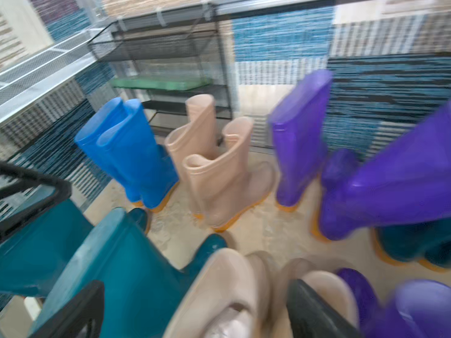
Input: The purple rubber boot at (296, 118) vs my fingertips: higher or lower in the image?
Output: Higher.
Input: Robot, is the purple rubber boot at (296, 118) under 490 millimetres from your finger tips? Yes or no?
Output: Yes.
